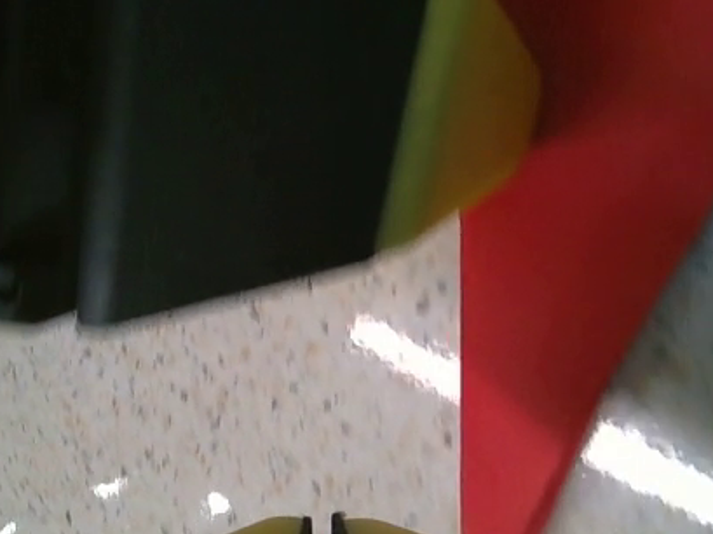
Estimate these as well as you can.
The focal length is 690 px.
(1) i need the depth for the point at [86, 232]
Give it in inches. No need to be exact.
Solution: about 3 inches
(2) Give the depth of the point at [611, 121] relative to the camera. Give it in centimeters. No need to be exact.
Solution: about 11 centimeters
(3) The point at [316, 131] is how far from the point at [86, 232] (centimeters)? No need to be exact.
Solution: about 3 centimeters
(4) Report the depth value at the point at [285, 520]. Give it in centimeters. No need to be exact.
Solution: about 8 centimeters
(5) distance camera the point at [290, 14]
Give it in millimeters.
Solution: about 69 millimeters
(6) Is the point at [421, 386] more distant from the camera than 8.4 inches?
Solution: no
